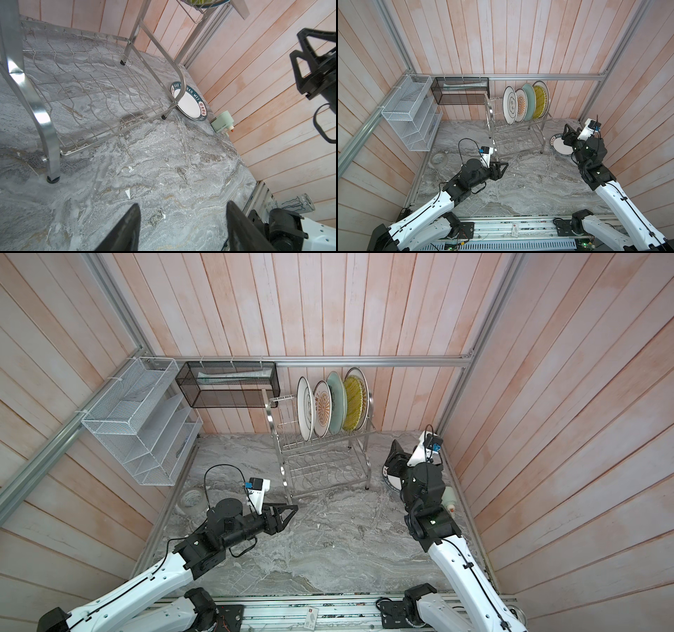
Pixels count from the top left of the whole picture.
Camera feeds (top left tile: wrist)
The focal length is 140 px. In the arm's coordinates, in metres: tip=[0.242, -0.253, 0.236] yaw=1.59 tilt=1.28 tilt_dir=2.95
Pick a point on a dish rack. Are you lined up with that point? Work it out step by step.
Dish rack: pixel (16, 71)
Spot straight below the gripper: (101, 246)
Gap right in the picture ≈ -0.156 m
Gap up in the picture ≈ 0.111 m
Picture right, in the arm's axes = (cos(yaw), sin(yaw)) = (cos(1.59), sin(1.59)) = (-0.019, 1.000)
Picture up, in the arm's axes = (-sin(yaw), cos(yaw)) = (-1.000, -0.019)
Move = gap right * picture right + gap up * picture up = -0.156 * (-0.019, 1.000) + 0.111 * (-1.000, -0.019) = (-0.108, -0.158) m
Goal = tip + move = (0.242, -0.253) + (-0.108, -0.158) = (0.134, -0.411) m
Distance to move = sqrt((-0.108)^2 + (-0.158)^2) = 0.191 m
Lined up (within 0.02 m)? 0.191 >= 0.02, so no
